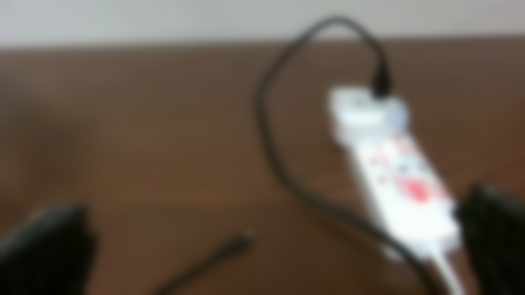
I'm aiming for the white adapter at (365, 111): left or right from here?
Right.
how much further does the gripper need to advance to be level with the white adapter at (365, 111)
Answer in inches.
About 9.5 inches.
